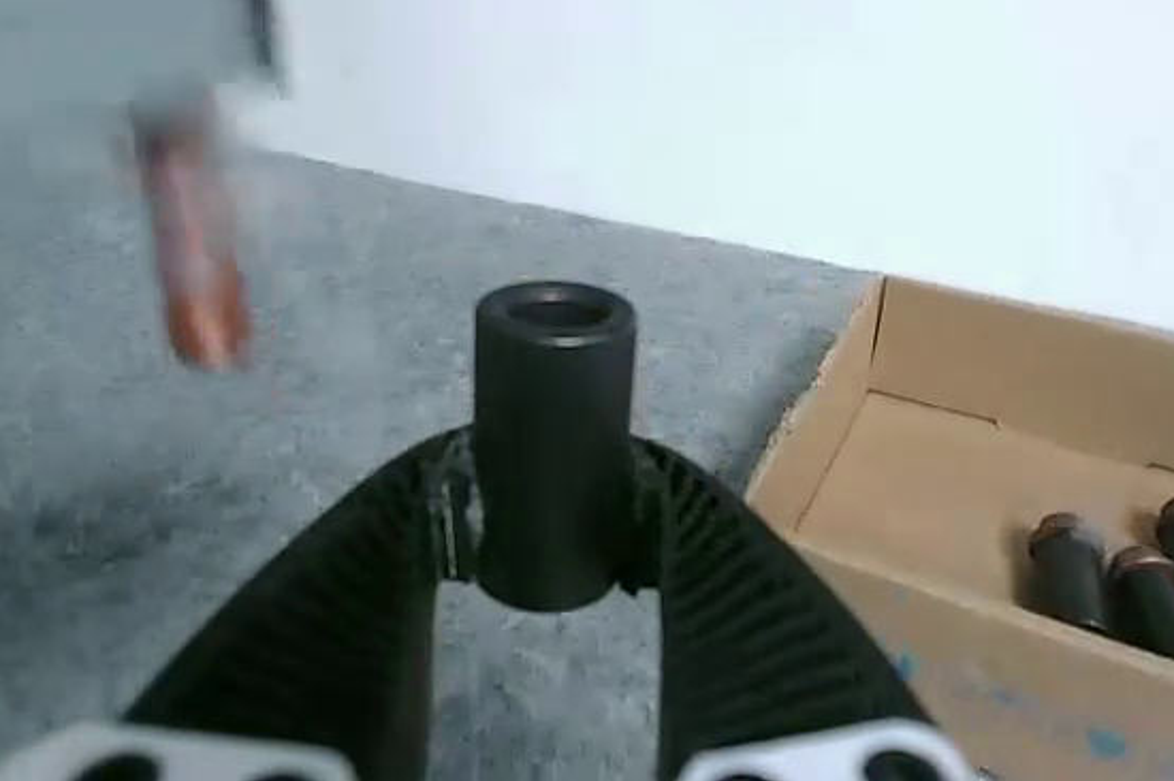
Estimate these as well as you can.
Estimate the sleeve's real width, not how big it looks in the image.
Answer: 18 mm
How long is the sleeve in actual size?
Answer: 38 mm
